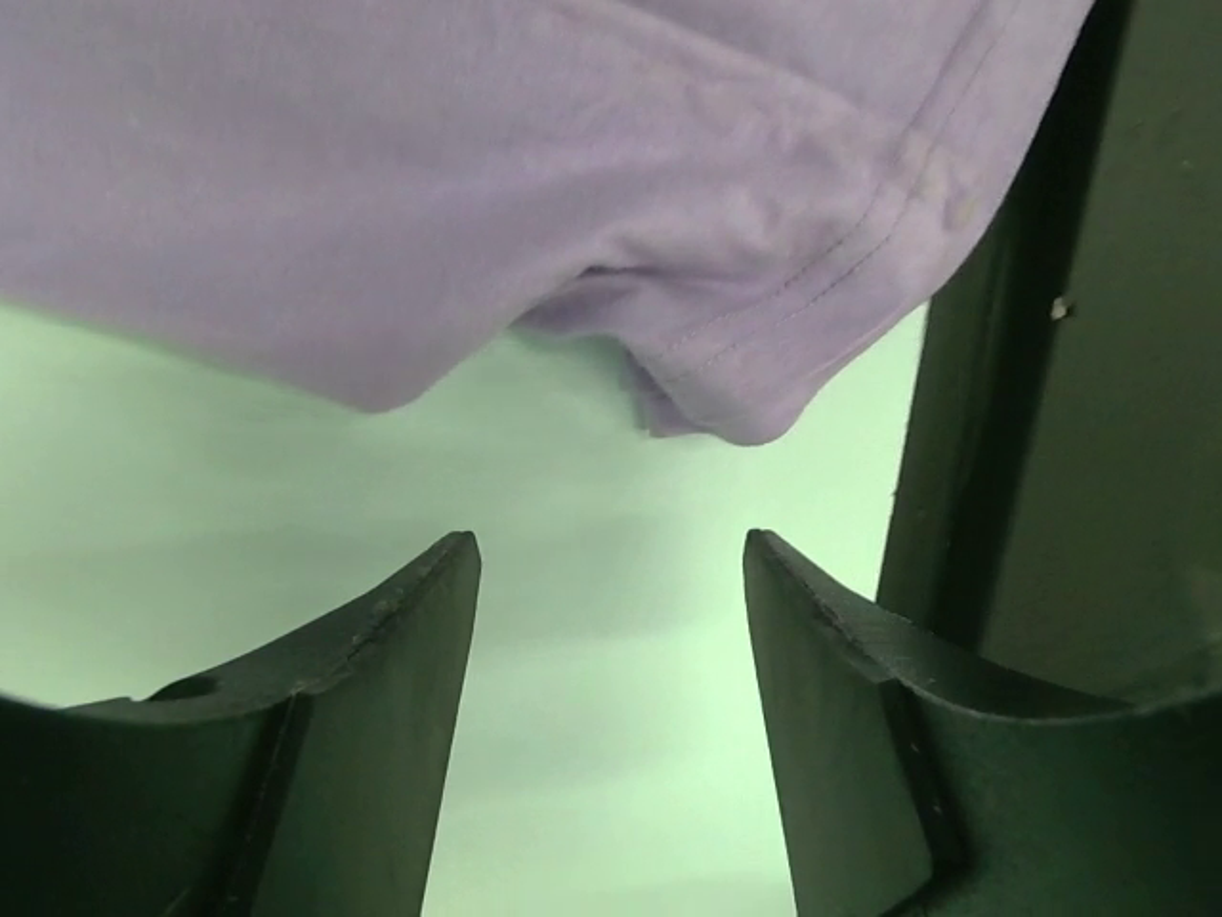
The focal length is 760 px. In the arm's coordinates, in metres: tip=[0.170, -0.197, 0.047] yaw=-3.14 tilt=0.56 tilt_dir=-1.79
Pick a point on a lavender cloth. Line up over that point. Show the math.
Lavender cloth: at (316, 195)
Going straight down, the gripper lands at: (580, 489)
Offset right in the image ~ -0.052 m
Offset up in the image ~ 0.066 m
Image right, in the arm's axes = (cos(yaw), sin(yaw)) = (cos(-3.14), sin(-3.14)) = (-1.000, -0.002)
Image up, in the arm's axes = (-sin(yaw), cos(yaw)) = (0.002, -1.000)
Move = offset right * image right + offset up * image up = -0.052 * (-1.000, -0.002) + 0.066 * (0.002, -1.000) = (0.052, -0.066) m
Goal = tip + move = (0.170, -0.197) + (0.052, -0.066) = (0.222, -0.263) m
Length of the move = sqrt(0.052**2 + (-0.066)**2) = 0.084 m
Lined up before the move (within 0.02 m)? 0.084 >= 0.02, so no
